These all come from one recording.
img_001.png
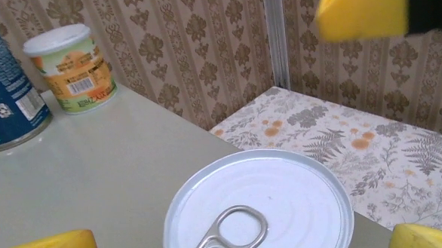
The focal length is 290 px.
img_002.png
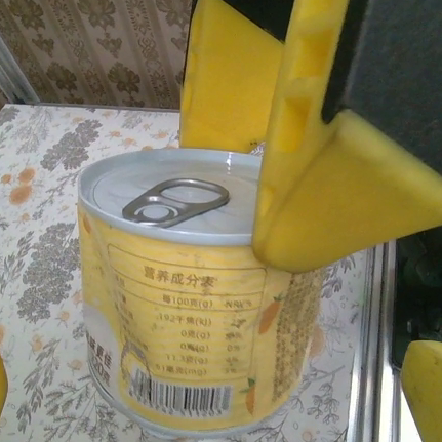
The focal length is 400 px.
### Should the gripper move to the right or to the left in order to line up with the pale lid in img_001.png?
Right

